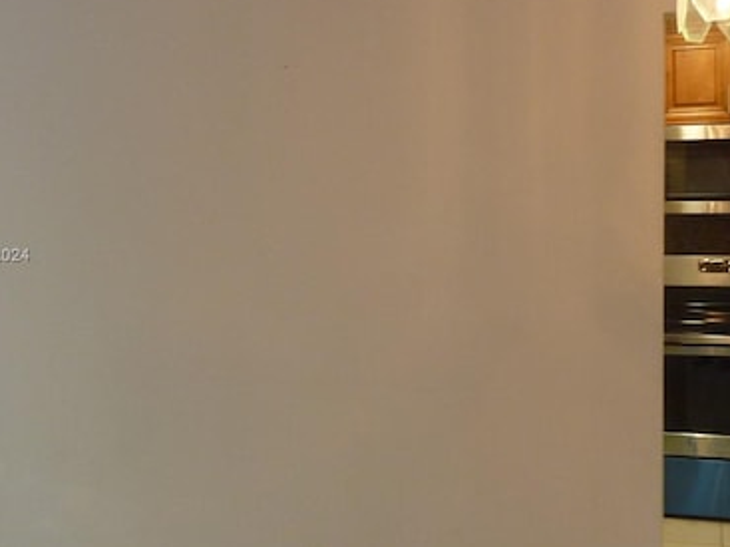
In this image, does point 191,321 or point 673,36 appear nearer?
point 191,321

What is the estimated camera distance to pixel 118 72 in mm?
3013

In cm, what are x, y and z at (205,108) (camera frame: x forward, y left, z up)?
(292, 51, 53)

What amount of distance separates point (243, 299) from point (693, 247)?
8.17ft

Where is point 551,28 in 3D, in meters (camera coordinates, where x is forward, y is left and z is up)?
(2.54, -0.54, 0.70)

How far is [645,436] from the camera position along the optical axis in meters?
2.57

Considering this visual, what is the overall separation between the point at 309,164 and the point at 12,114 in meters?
1.11

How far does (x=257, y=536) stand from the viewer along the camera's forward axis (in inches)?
118

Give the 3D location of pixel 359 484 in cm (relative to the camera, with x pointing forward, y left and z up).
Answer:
(286, 2, -67)

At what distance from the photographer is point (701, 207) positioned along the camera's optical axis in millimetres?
3953

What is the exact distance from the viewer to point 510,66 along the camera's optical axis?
2.59m

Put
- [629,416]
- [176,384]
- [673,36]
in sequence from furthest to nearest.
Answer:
1. [673,36]
2. [176,384]
3. [629,416]

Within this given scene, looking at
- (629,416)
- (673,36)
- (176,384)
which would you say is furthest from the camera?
(673,36)

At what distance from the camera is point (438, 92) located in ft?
8.73

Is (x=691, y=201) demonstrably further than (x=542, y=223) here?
Yes

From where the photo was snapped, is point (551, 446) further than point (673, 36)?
No

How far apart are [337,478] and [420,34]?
1.40 meters

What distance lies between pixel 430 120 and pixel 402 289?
519 mm

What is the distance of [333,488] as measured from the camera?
2.89m

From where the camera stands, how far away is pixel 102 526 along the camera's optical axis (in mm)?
3194

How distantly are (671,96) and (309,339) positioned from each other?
7.09ft

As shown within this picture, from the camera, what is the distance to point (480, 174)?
2648 millimetres

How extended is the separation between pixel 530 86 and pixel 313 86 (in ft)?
2.21
